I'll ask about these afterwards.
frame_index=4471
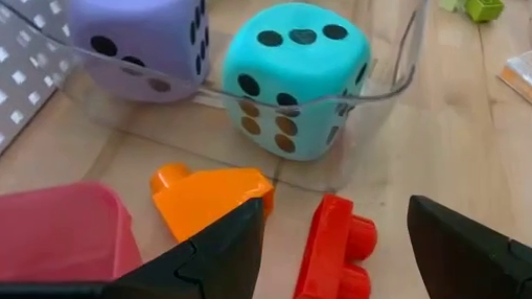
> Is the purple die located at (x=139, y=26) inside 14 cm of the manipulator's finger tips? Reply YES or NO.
NO
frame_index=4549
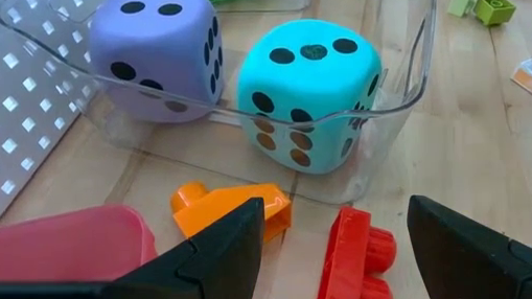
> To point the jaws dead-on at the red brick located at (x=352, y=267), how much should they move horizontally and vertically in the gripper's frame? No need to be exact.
1 cm right; 7 cm down
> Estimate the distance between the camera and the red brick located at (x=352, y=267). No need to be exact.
~19 cm
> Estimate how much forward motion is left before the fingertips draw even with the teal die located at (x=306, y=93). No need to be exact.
~10 cm
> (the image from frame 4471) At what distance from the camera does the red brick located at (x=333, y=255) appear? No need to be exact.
~19 cm
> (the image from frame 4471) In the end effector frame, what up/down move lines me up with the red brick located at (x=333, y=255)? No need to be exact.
6 cm down
